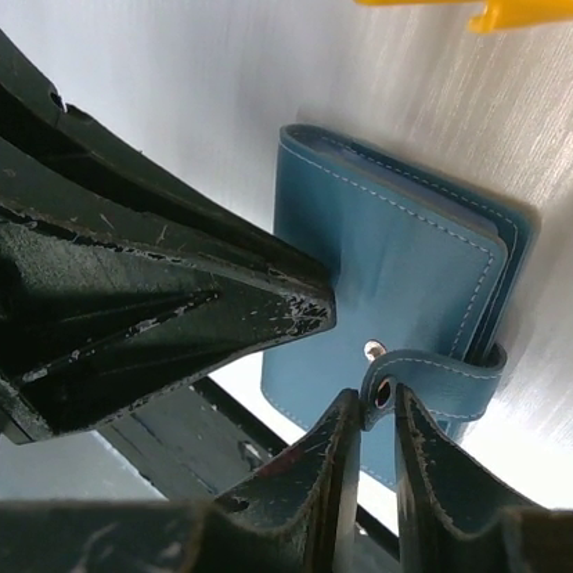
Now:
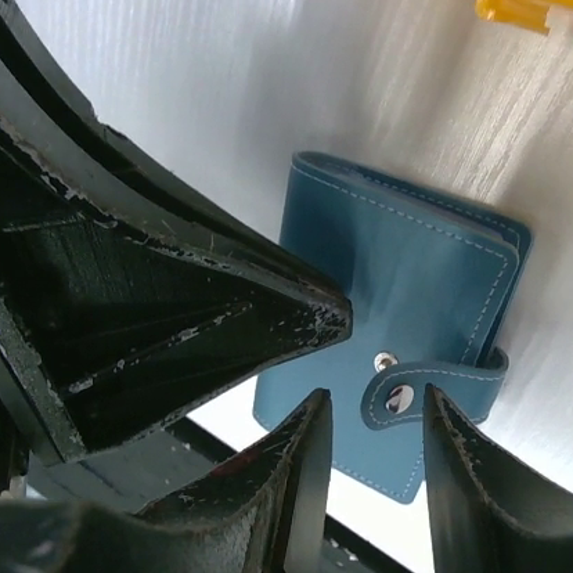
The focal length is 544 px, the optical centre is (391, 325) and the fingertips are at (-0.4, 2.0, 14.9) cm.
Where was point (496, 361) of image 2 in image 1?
[493, 359]
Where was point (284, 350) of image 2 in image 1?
[261, 339]
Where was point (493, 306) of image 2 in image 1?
[480, 303]
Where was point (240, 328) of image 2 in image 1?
[207, 318]
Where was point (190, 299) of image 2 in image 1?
[150, 289]
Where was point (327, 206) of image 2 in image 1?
[313, 186]
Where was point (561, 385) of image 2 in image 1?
[569, 384]
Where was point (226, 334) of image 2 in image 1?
[192, 323]
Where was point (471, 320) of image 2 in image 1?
[458, 315]
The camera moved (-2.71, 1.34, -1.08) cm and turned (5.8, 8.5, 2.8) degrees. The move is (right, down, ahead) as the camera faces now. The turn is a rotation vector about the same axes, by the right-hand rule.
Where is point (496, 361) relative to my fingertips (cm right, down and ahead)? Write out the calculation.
Match in image 1: (493, 359)
Lens distortion: small
Corrected for the turn = (493, 359) rotated by (-5.8, -8.5, -2.8) degrees = (415, 411)
Parallax in x = 415 - 496 = -81 px
Pixels from centre = 415 - 391 = 24 px
Depth = (focal length * move right - pixels from centre * move ahead) / parallax = (544 * (-2.71) - 24 * (-1.08)) / (-81) = (-1474.24 - (-25.92)) / (-81) = -1448.32 / (-81) = 17.9 cm
Right of the camera = (x - centre x) * depth / focal length = (496 - 391) * 17.9 / 544 = 3.5 cm
Down from the camera = (y - centre y) * depth / focal length = (361 - 325) * 17.9 / 544 = 1.2 cm
From the fingertips = (right, down, depth) - fingertips = (3.5, 1.2, 17.9) - (-0.4, 2.0, 14.9) = (3.9, -0.8, 3.0) cm
Between the fingers? no
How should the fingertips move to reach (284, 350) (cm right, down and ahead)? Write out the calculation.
Match in image 1: (261, 339)
Lens distortion: small
Corrected for the turn = (261, 339) rotated by (-5.8, -8.5, -2.8) degrees = (173, 405)
Parallax in x = 173 - 284 = -111 px
Pixels from centre = 173 - 391 = -218 px
Depth = (focal length * move right - pixels from centre * move ahead) / parallax = (544 * (-2.71) - (-218) * (-1.08)) / (-111) = (-1474.24 - 235.44) / (-111) = -1709.68 / (-111) = 15.4 cm
Right of the camera = (x - centre x) * depth / focal length = (284 - 391) * 15.4 / 544 = -3.0 cm
Down from the camera = (y - centre y) * depth / focal length = (350 - 325) * 15.4 / 544 = 0.7 cm
From the fingertips = (right, down, depth) - fingertips = (-3.0, 0.7, 15.4) - (-0.4, 2.0, 14.9) = (-2.6, -1.3, 0.5) cm
Between the fingers? maybe
